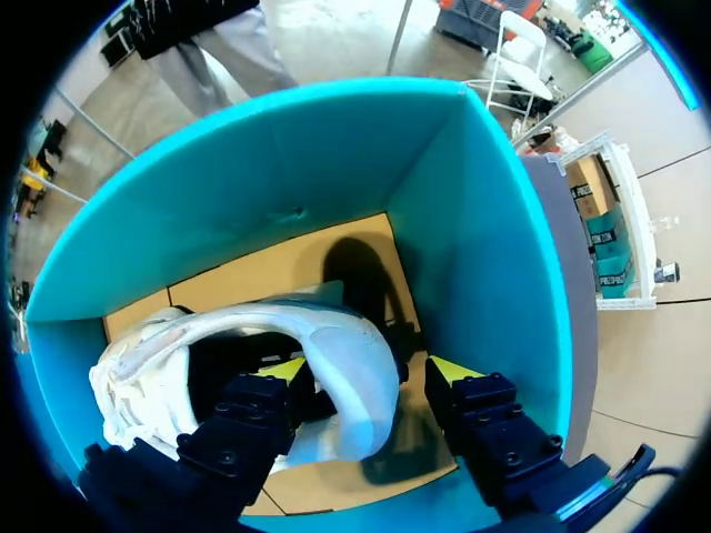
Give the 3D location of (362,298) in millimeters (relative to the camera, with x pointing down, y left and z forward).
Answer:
(20, 7, 183)

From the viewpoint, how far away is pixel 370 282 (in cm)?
18.5

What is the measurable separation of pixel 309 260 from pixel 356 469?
0.20 m

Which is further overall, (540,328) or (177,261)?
(177,261)

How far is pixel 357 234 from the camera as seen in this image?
0.19m

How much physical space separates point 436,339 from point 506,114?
76.18 inches

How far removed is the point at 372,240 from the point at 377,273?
0.03m

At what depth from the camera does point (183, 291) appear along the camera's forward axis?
0.514ft

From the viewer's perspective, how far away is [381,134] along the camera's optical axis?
7.9 cm

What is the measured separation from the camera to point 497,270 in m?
0.08

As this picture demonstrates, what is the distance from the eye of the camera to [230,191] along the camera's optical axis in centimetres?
8.1

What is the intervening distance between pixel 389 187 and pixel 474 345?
0.346 feet

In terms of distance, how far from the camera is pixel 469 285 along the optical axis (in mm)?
106

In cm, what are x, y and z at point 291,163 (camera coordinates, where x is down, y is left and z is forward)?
(-4.2, 3.1, 8.0)

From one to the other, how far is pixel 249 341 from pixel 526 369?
0.485 ft

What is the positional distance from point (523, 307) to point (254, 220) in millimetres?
136

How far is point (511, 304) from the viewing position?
80mm

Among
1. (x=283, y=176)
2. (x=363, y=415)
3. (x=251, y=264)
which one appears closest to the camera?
(x=363, y=415)

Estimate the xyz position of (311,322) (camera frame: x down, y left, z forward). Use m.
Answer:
(0.019, 0.022, 0.084)

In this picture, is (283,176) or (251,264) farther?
(251,264)

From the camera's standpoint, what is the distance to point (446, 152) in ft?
0.28

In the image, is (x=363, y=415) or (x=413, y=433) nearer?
(x=363, y=415)

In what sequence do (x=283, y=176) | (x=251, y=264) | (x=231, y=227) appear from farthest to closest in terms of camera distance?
1. (x=251, y=264)
2. (x=231, y=227)
3. (x=283, y=176)
